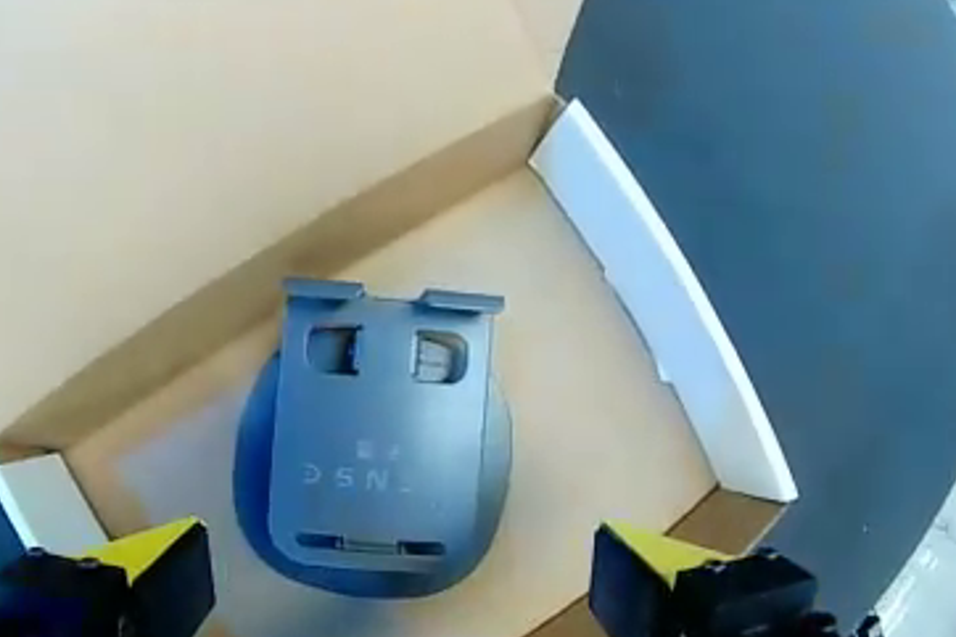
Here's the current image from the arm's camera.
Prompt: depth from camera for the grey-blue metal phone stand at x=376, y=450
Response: 14.3 cm.

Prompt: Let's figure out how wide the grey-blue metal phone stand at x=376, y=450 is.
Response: 8.3 cm.

